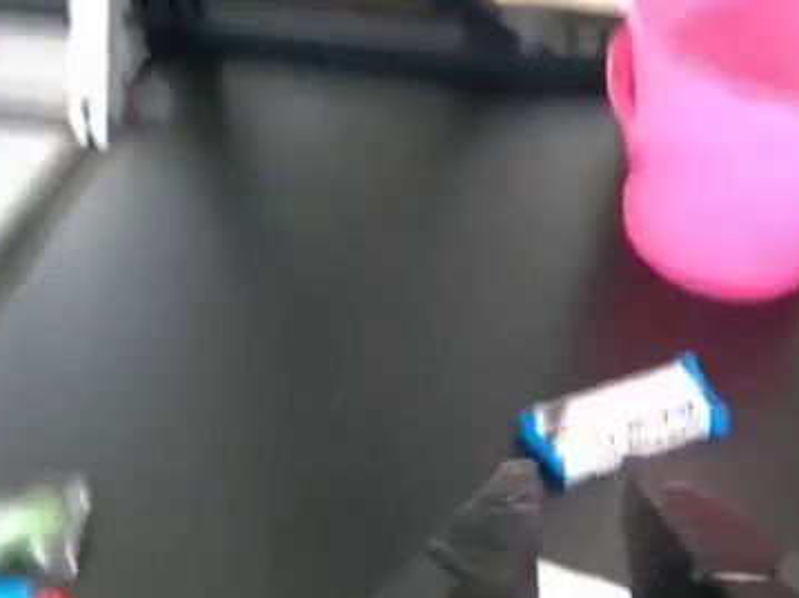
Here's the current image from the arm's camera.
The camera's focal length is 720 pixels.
Measured end to end, the blue-and-white candy bar at column 653, row 412 is approximately 86mm.
A gripper closing on the blue-and-white candy bar at column 653, row 412 needs an opening of about 33mm.
By my estimate, the blue-and-white candy bar at column 653, row 412 is 315mm from the camera.
